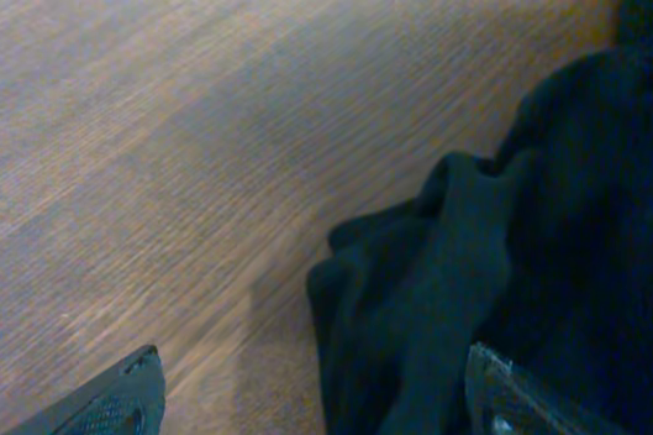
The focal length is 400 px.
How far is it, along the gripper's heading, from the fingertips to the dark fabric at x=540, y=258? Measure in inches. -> The dark fabric at x=540, y=258: 2.3 inches.
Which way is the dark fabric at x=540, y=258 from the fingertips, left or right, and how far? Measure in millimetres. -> I'd say 85 millimetres right.
